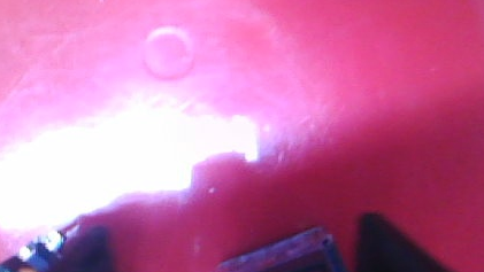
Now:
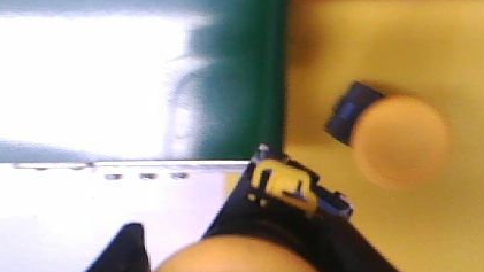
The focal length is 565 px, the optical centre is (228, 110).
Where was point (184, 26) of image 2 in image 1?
out of view
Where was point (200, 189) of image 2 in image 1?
out of view
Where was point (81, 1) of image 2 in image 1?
out of view
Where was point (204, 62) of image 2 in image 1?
out of view
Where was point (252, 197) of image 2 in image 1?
moved
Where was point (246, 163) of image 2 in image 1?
out of view
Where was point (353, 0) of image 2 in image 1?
out of view
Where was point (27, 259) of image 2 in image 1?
out of view
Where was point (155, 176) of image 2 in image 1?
out of view
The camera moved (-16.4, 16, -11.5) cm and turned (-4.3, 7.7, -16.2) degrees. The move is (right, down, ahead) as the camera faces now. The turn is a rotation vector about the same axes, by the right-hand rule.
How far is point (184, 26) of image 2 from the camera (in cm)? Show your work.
Same point in image 1: out of view, so can't triangulate
Depth ≈ 22.4 cm
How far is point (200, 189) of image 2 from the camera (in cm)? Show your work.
Same point in image 1: out of view, so can't triangulate
Depth ≈ 30.6 cm
